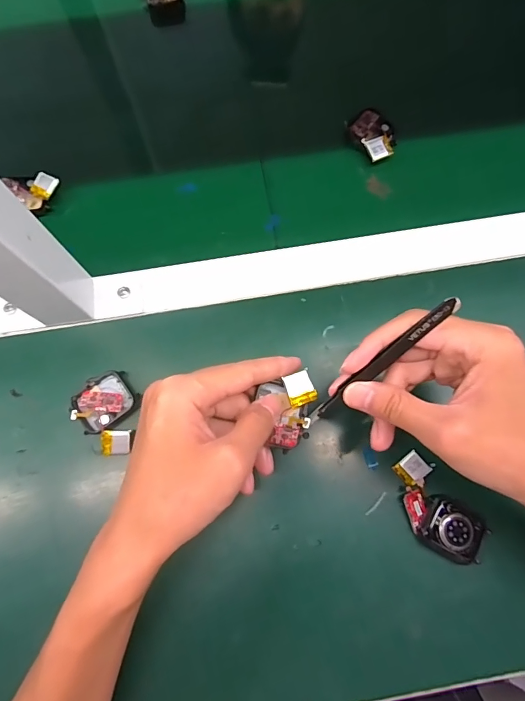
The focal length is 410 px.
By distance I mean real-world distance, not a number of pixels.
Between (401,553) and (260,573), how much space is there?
0.104 meters

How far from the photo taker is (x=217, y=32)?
93.7 cm

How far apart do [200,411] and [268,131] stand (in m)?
1.081

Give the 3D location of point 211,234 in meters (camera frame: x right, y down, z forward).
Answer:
(-0.046, -0.105, 0.374)

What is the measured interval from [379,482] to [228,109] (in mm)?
1047

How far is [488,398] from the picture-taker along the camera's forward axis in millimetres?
219

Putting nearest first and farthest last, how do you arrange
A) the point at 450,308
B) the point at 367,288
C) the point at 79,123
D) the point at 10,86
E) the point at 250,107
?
the point at 450,308
the point at 367,288
the point at 10,86
the point at 79,123
the point at 250,107

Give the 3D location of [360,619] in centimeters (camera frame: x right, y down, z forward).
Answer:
(7.0, 19.0, 29.2)

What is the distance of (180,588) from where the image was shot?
290 millimetres

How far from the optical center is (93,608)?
0.207 meters

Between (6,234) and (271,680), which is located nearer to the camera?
(6,234)

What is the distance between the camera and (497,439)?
0.216 metres

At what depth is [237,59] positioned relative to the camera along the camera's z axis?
3.252 feet

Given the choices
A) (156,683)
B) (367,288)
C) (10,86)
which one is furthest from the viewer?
(10,86)

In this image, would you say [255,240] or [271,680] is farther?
[255,240]

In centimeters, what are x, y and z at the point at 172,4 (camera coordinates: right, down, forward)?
(-9.5, -36.3, 43.4)

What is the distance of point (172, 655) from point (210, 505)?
14.7 centimetres

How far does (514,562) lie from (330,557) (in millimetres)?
133

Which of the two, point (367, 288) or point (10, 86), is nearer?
point (367, 288)

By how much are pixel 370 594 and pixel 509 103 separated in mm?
1218

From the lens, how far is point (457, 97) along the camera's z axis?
1.119 m

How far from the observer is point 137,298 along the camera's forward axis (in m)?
0.348

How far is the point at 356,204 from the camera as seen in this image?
0.375 meters
